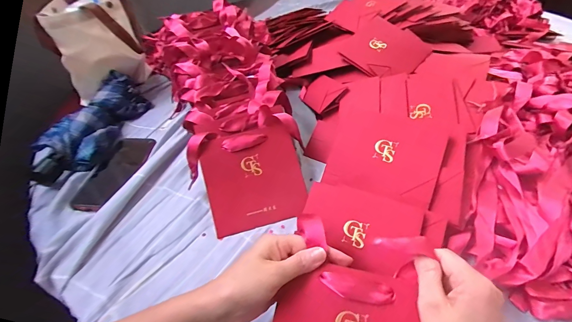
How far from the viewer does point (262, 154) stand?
1.489ft

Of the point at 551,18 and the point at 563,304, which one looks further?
the point at 551,18

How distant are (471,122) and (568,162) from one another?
12.5cm

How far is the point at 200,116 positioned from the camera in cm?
47.7

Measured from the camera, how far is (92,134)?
551 millimetres

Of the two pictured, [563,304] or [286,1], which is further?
[286,1]

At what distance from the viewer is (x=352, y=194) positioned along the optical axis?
1.299ft

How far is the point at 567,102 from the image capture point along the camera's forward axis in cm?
41.5

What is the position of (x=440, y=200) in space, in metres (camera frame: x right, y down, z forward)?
(0.190, 0.049, 0.372)

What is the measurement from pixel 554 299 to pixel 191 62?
1.857ft

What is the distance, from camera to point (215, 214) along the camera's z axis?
0.43m

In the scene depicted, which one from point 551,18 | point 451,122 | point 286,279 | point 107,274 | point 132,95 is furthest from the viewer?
point 551,18

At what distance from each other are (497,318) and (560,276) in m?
0.16

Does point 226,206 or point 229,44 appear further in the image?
point 229,44

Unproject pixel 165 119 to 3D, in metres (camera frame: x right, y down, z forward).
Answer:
(-0.254, -0.087, 0.639)

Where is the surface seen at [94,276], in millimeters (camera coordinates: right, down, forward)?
(-245, 148, 387)

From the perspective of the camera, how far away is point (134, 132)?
1.981 feet

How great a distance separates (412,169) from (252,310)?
26.1 centimetres

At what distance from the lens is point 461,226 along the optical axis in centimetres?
36.6

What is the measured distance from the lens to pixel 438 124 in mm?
452

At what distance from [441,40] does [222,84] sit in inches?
20.43

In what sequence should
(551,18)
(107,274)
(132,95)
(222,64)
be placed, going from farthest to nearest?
(551,18)
(132,95)
(222,64)
(107,274)

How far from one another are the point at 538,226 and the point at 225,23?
0.58 metres
